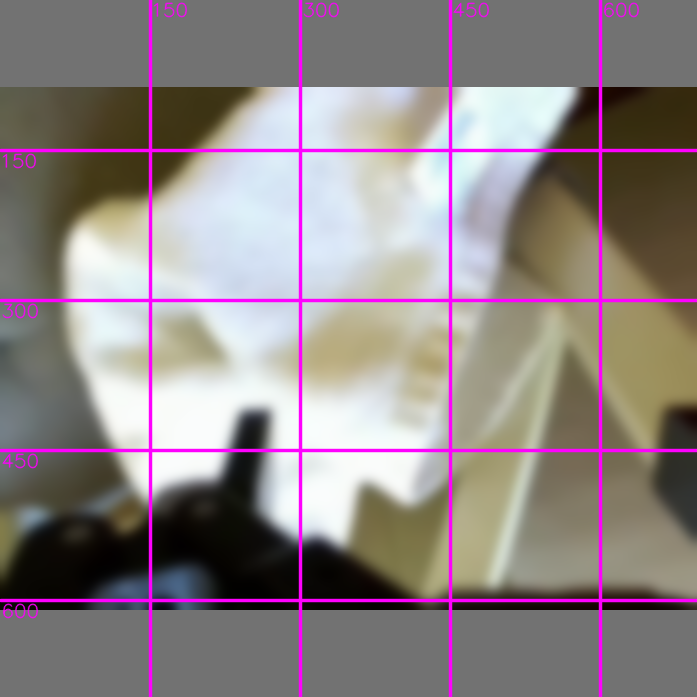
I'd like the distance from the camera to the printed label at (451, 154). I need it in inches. 9.9
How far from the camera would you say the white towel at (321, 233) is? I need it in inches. 9.8
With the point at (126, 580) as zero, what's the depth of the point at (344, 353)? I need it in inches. 5.4
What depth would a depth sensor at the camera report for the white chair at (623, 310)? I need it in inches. 9.8
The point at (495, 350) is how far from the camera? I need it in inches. 10.8
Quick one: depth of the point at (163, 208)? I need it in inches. 9.8
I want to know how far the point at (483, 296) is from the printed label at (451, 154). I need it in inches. 2.0
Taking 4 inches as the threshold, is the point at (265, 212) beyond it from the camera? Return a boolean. true
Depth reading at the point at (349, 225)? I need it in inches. 9.8
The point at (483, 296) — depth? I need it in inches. 9.8
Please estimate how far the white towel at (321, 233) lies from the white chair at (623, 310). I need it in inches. 4.2
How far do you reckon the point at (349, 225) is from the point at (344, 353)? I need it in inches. 1.8
